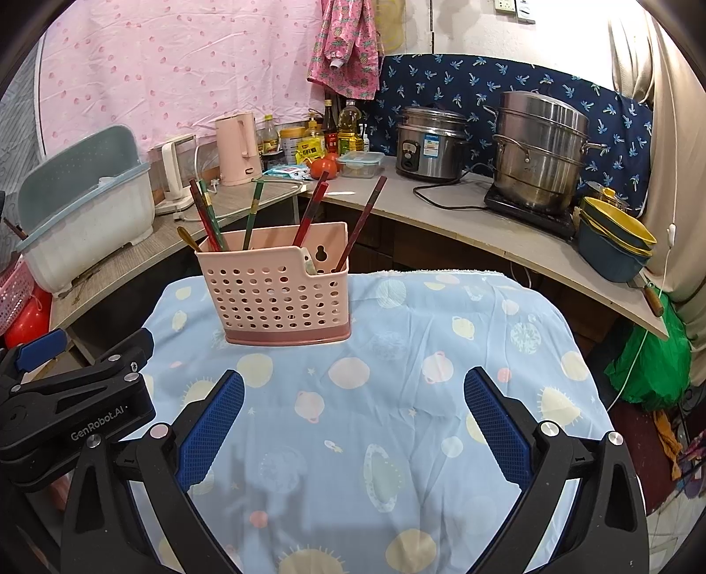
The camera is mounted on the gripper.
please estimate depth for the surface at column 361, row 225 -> 32.7 centimeters
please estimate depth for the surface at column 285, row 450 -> 24.9 centimeters
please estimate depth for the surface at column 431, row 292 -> 40.7 centimeters
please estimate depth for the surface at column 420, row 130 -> 74.5 centimeters
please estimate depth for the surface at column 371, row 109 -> 109.1 centimeters
